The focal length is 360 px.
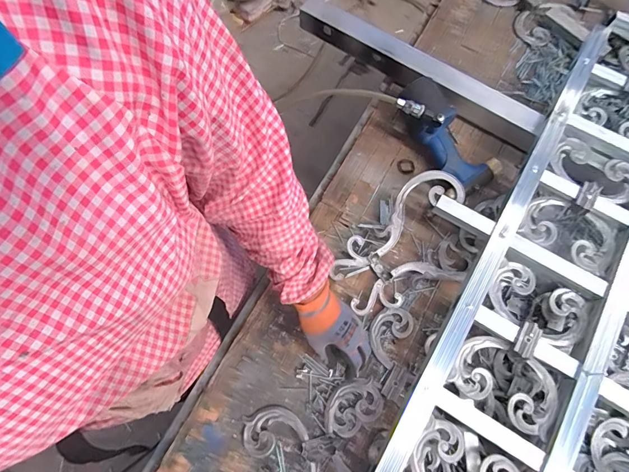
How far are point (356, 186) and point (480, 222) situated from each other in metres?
0.24

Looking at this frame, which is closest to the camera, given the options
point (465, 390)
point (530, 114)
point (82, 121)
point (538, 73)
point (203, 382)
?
point (82, 121)

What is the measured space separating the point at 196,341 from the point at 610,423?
61.9 centimetres

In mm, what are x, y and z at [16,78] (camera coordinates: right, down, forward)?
(-125, -66, 152)

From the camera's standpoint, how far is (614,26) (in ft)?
2.35

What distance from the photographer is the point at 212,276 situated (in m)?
0.41

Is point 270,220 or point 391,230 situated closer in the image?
point 270,220

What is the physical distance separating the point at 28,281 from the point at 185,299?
19.0cm

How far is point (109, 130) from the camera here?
0.607ft

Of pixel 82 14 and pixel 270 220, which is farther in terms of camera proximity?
pixel 270 220

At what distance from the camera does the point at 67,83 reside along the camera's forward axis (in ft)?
0.55

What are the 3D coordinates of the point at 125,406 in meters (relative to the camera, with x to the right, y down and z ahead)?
(-0.219, 0.197, 0.419)

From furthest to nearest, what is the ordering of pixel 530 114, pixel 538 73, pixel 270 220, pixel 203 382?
pixel 538 73, pixel 530 114, pixel 203 382, pixel 270 220

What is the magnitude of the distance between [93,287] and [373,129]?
65.4cm

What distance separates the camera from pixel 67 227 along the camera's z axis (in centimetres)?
19.0

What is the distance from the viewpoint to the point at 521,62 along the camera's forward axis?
2.643ft

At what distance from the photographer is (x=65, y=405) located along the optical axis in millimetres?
260

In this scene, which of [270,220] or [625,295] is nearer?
[270,220]

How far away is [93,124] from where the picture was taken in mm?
181

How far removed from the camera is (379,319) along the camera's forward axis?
2.064 feet

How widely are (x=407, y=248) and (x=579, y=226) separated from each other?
12.74 inches

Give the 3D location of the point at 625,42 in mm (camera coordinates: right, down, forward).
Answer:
(683, -424, 794)

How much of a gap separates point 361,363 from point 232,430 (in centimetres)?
23.7
